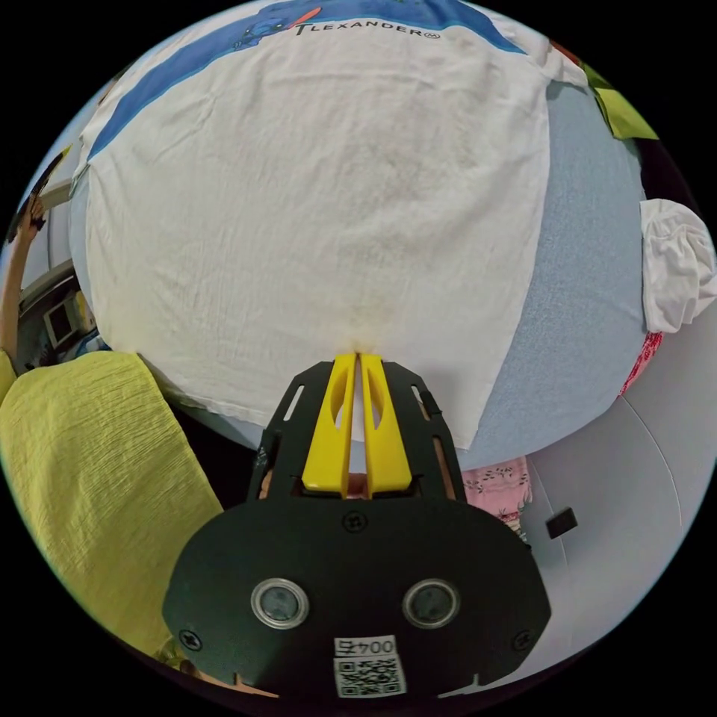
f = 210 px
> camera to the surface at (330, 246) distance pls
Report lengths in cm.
Approximately 14.5 centimetres
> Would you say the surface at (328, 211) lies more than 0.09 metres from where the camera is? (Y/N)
Y
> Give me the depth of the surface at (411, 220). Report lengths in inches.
Approximately 5.1 inches
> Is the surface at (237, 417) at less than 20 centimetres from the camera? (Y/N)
N
